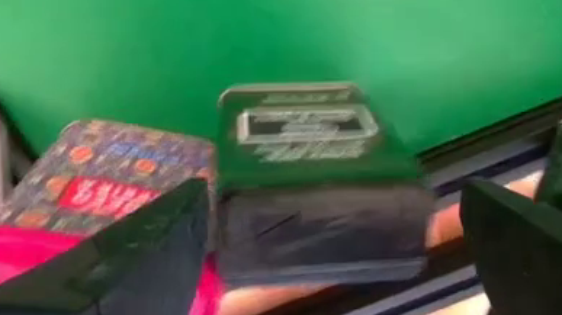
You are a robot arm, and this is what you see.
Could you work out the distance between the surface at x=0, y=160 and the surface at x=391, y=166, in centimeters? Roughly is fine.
Close to 14 centimeters.
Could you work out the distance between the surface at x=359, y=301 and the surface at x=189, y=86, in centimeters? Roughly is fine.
Close to 14 centimeters.
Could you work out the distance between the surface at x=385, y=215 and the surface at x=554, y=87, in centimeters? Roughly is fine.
Close to 13 centimeters.
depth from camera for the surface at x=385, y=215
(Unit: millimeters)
About 119 millimeters.
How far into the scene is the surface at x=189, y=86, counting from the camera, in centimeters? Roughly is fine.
I'd say 18 centimeters.
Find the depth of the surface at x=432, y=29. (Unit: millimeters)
Roughly 182 millimeters.
